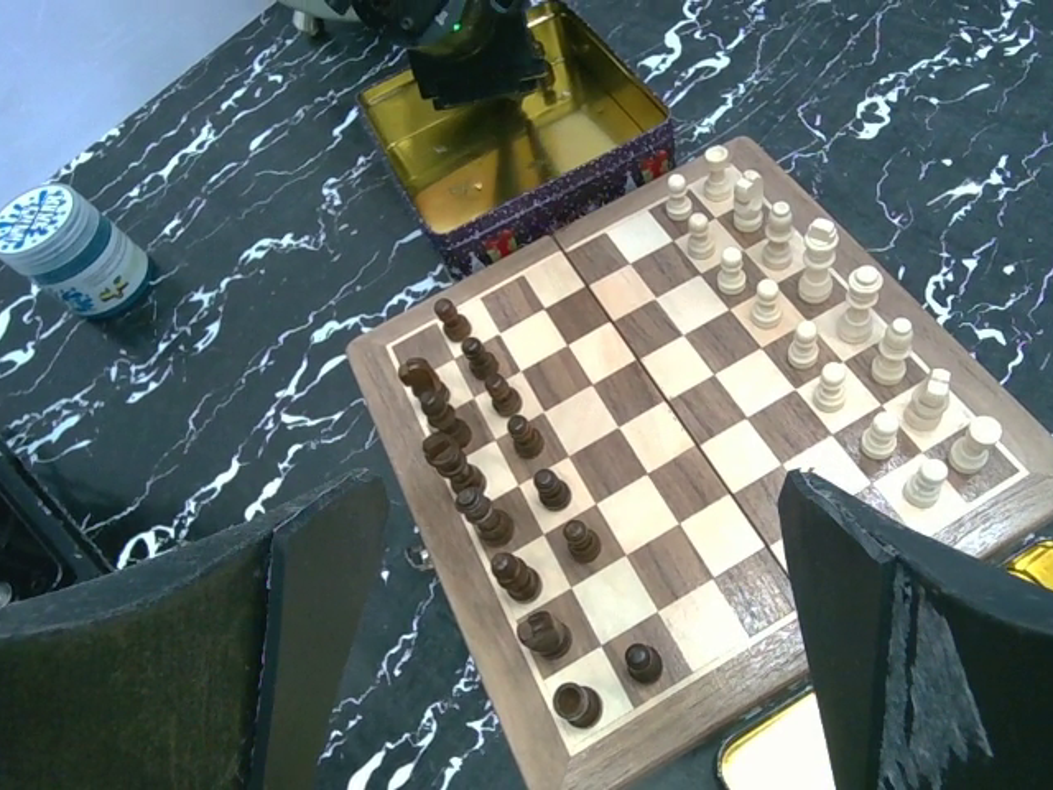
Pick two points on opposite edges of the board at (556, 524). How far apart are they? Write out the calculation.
Real size ≈ 14.2 cm
Edge pixels: (443, 584), (700, 450)
Size in the image = sqrt((700 - 443)^2 + (584 - 450)^2) = 290 px
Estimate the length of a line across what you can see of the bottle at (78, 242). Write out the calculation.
Real size ≈ 6.3 cm
Edge pixels: (44, 290), (101, 213)
Size in the image = sqrt((101 - 44)^2 + (290 - 213)^2) = 96 px
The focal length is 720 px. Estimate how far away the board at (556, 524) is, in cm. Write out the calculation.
Depth = focal length * real size / size in the image = 720 * 14.2 / 290 = 35.3 cm
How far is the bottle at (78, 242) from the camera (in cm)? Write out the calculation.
Depth = focal length * real size / size in the image = 720 * 6.3 / 96 = 47.2 cm
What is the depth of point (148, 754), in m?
0.07
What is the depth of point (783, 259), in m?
0.40
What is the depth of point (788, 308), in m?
0.39
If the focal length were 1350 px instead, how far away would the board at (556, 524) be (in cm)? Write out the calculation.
Depth = focal length * real size / size in the image = 1350 * 14.2 / 290 = 66.1 cm
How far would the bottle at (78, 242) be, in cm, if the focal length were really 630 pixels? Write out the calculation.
Depth = focal length * real size / size in the image = 630 * 6.3 / 96 = 41.3 cm
